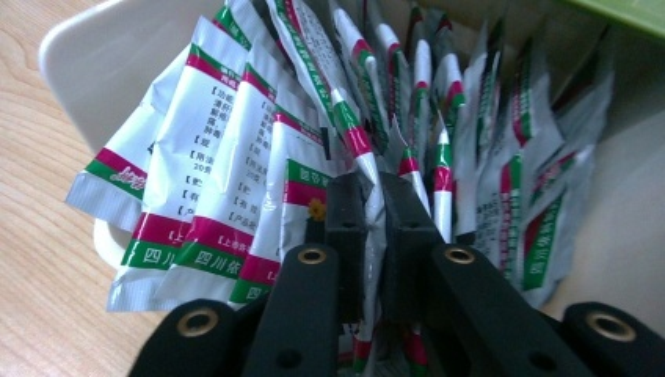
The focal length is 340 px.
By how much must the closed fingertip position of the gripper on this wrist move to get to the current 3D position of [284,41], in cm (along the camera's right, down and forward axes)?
(-2.5, -5.6, 0.2)

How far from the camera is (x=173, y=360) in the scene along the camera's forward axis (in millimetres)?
50

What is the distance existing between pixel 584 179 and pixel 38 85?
0.290 m

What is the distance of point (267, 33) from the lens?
0.390 ft

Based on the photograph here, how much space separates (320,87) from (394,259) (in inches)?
2.03

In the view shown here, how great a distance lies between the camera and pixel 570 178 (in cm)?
10.4

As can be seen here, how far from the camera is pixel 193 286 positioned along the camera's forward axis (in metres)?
0.092

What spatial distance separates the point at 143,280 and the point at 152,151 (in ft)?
0.113

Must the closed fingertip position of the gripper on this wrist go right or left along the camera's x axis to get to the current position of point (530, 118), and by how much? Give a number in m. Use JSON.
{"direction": "right", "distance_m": 0.054}

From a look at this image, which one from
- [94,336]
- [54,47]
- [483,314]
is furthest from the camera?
[94,336]

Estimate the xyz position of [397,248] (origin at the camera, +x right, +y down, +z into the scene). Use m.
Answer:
(0.014, 0.013, 0.075)

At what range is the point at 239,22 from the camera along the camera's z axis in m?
0.111

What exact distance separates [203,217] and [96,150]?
3.9 centimetres

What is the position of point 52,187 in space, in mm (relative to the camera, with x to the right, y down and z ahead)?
(-144, 0, 175)

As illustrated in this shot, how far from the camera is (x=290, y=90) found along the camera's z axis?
0.106 m

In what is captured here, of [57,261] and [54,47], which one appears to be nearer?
[54,47]

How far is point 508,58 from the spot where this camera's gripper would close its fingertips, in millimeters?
81

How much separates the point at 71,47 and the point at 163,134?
0.091ft

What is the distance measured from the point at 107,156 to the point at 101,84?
0.067 feet

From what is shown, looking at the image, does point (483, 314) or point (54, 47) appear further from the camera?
point (54, 47)

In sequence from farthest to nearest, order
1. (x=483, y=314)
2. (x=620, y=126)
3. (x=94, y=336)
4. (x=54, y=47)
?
(x=94, y=336) → (x=620, y=126) → (x=54, y=47) → (x=483, y=314)

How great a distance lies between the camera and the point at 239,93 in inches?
4.17

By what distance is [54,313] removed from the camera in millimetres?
143

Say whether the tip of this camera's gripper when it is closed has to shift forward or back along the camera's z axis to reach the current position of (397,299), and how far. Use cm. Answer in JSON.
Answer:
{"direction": "back", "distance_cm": 3.5}

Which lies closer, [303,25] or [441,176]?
[441,176]

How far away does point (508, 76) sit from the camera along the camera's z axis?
0.120 metres

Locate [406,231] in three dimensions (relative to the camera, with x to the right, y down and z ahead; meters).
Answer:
(0.016, 0.009, 0.074)
